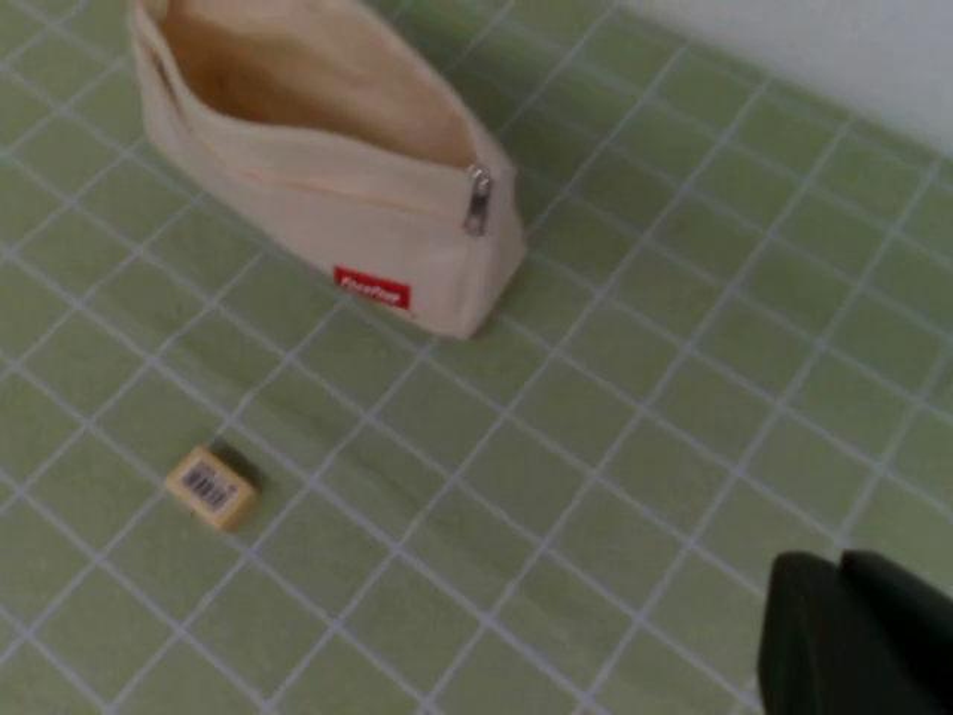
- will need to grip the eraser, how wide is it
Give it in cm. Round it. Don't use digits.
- Two centimetres.
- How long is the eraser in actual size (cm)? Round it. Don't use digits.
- Four centimetres.
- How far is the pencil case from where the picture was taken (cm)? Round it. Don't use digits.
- Thirty-six centimetres.
